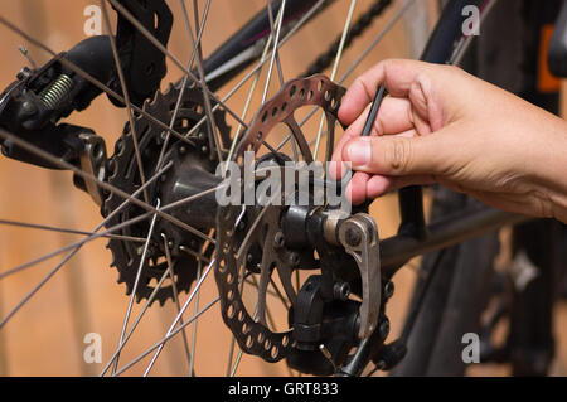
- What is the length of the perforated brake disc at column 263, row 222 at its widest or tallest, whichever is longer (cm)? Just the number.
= 15.5
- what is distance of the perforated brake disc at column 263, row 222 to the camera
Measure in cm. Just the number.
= 69.3
